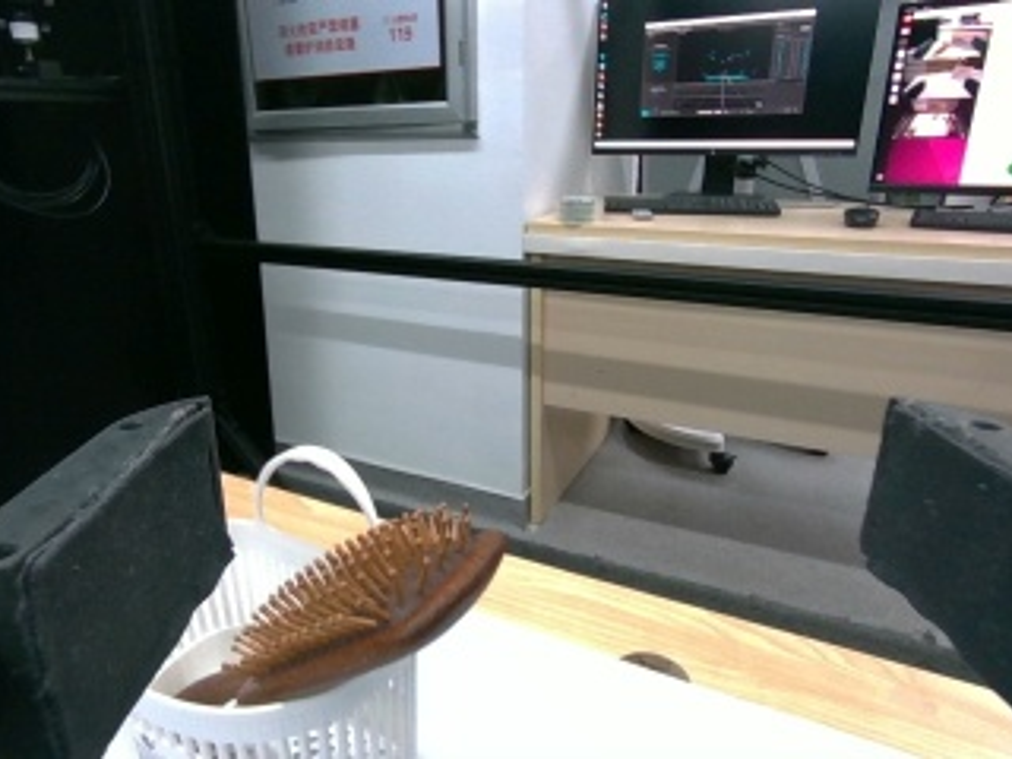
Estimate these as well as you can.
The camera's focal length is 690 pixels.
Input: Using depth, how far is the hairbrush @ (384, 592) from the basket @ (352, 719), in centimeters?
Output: Approx. 8.3 cm.
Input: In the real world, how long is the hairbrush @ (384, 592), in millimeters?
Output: Approx. 143 mm.
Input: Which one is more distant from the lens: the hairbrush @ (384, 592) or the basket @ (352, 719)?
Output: The basket.
